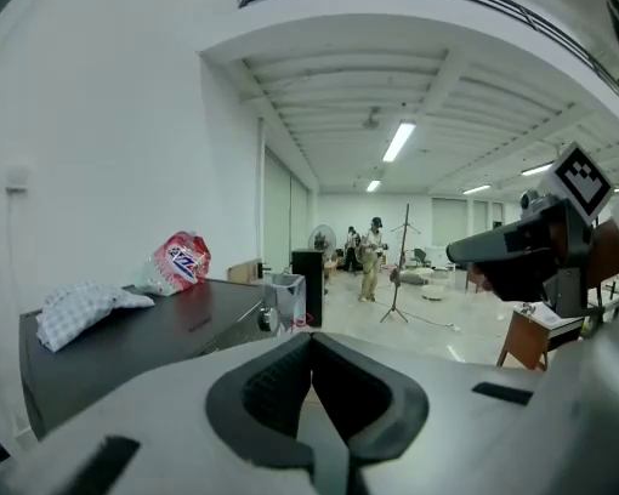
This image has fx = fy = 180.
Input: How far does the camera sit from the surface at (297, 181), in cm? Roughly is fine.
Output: 443 cm
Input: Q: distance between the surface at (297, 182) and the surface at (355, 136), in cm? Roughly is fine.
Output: 201 cm
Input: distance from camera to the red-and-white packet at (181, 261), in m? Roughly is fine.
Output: 0.50 m
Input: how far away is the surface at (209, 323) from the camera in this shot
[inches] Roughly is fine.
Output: 13 in
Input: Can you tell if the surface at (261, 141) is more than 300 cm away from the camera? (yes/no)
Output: no
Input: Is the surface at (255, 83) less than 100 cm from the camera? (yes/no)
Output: no
